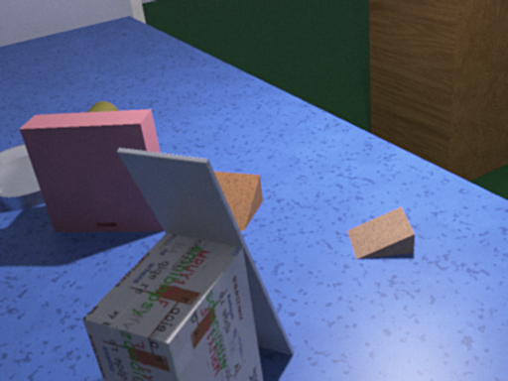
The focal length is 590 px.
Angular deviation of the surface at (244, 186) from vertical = 60 degrees
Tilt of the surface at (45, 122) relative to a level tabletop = 0 degrees
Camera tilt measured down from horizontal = 30 degrees
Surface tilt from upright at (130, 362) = 0 degrees
